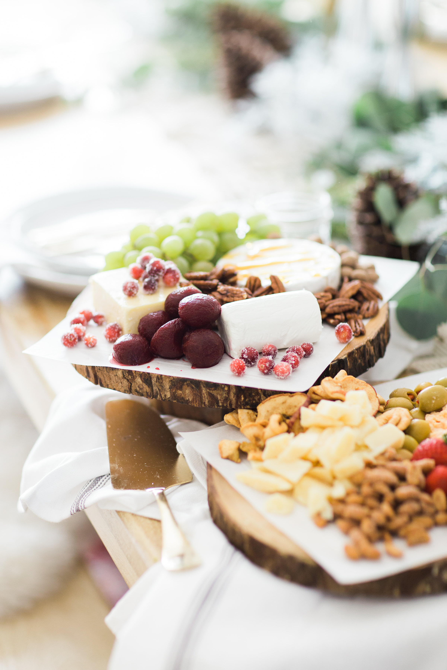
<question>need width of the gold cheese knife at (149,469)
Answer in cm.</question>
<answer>7cm.</answer>
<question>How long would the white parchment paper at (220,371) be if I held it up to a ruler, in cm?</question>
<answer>37cm.</answer>
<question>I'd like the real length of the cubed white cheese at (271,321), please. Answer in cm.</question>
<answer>9cm.</answer>
